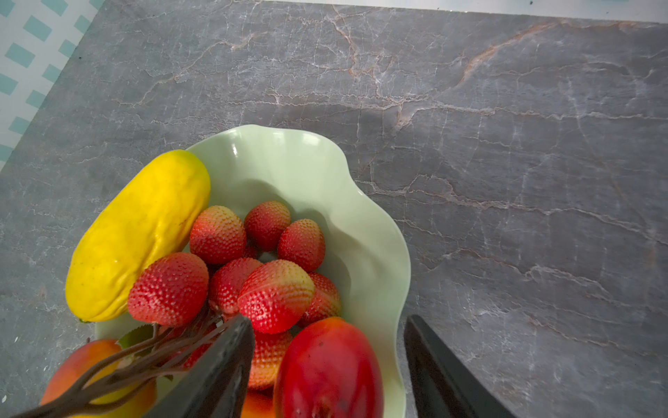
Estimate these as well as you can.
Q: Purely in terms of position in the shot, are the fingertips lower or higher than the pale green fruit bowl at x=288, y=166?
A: Lower.
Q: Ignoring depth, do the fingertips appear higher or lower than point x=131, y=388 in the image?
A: Higher.
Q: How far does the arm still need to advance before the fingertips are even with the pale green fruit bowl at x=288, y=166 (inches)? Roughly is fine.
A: 5 in.
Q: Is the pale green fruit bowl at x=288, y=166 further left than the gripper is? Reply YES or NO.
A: YES.
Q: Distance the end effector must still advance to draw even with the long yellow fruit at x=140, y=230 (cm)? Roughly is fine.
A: 6 cm.
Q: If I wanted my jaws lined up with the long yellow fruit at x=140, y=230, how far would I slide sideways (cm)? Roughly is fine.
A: 12 cm to the left.
